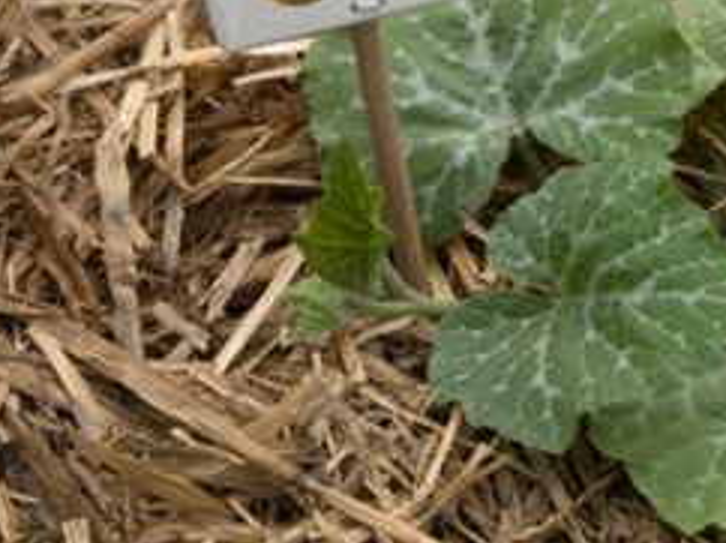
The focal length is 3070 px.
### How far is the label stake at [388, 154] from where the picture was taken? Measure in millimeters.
It's 1277 mm away.

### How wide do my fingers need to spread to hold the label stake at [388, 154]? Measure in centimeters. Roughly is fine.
1 cm wide.

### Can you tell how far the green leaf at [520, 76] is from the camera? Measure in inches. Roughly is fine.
Somewhere near 54 in.

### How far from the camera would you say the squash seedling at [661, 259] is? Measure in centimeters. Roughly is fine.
Depth: 124 cm.

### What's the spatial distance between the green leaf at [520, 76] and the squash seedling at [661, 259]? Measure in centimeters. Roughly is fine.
Around 17 cm.

